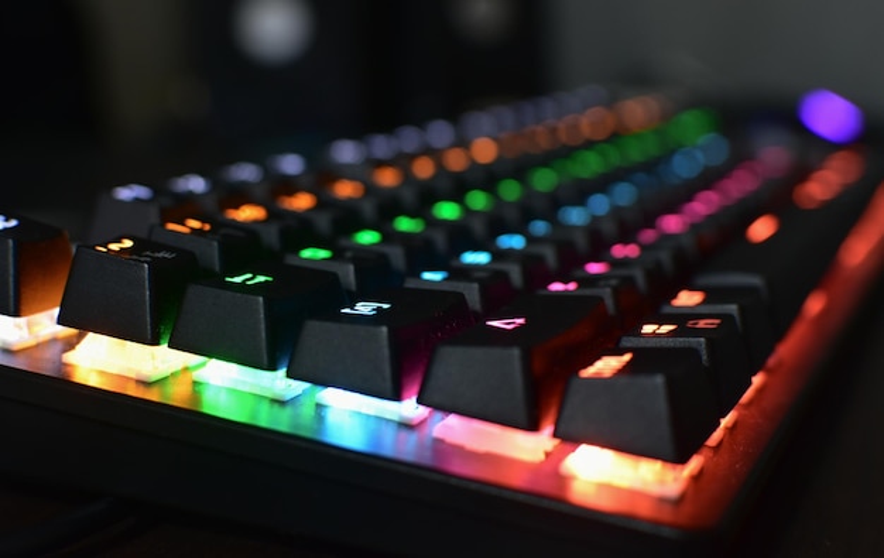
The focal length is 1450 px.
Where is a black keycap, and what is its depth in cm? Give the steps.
Pixel: (516, 359)
Endpoints: (429, 406), (606, 311)
Size in the image = sqrt((606 - 429)^2 + (406 - 311)^2) = 201 px
True size ≈ 2.5 cm
Depth = focal length * true size / size in the image = 1450 * 2.5 / 201 = 18.0 cm
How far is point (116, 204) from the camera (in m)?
0.247
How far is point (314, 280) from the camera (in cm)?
20.3
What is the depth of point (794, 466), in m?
0.217
